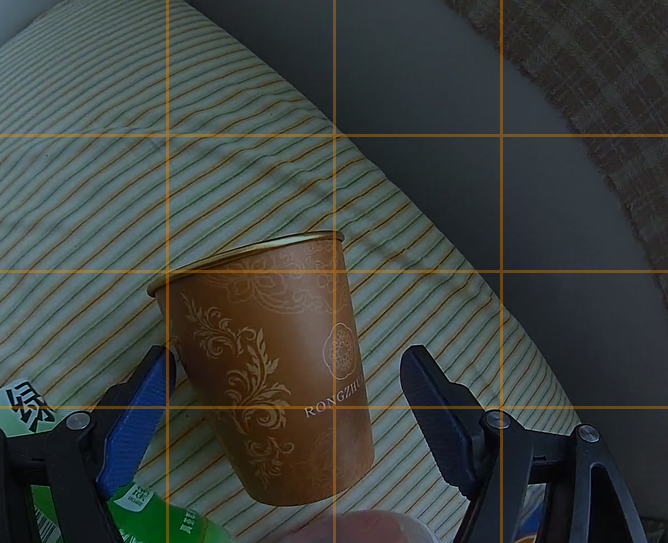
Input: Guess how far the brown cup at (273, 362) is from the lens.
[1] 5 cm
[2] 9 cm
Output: [2]
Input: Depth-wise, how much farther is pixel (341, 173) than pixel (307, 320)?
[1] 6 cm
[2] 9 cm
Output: [2]
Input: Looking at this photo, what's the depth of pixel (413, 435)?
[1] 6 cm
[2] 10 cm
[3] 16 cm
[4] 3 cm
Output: [3]
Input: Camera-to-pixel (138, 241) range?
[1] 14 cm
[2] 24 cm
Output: [1]
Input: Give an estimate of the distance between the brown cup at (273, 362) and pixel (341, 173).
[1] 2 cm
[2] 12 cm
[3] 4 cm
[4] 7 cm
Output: [2]
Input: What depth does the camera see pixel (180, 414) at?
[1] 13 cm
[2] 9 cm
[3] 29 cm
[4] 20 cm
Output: [1]
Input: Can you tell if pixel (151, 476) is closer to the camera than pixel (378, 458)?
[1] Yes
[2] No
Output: [1]
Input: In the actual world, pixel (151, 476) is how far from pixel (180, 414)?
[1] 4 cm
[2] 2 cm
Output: [1]
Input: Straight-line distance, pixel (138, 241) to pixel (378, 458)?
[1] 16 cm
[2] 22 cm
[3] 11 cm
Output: [1]
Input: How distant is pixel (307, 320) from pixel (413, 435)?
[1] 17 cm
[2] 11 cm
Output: [2]
